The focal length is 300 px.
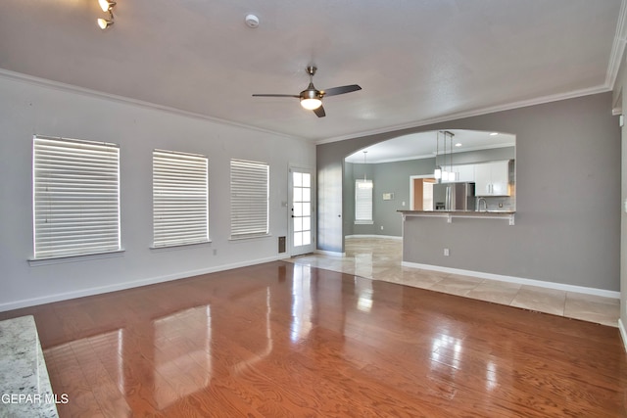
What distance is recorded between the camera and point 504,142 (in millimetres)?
7527

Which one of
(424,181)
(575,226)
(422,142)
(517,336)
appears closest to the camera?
(517,336)

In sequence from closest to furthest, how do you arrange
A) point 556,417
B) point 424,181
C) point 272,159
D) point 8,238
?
point 556,417
point 8,238
point 272,159
point 424,181

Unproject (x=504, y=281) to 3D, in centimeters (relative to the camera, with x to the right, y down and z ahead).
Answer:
(297, 113, 473)

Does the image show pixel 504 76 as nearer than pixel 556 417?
No

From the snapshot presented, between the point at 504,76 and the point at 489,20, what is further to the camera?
the point at 504,76

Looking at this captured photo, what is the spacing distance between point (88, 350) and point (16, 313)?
164 centimetres

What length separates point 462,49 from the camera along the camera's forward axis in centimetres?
296

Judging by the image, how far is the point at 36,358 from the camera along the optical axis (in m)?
1.86

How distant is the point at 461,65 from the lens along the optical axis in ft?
10.8

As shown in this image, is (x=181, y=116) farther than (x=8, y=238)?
Yes

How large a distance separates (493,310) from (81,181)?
17.5 ft

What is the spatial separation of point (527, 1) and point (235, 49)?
2437 mm

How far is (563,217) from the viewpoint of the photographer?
4.27m

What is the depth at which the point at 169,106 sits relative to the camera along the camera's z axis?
182 inches

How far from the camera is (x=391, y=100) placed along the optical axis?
4375 mm

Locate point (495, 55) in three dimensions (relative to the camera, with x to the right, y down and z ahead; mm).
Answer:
(1844, -1560, 3080)

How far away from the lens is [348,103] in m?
4.50

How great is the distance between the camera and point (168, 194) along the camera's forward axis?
4.79 meters

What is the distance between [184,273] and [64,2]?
150 inches

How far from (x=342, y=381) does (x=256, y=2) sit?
284cm

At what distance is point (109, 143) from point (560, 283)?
6.60 m

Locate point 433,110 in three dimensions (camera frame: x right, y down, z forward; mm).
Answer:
(1913, -1577, 4840)
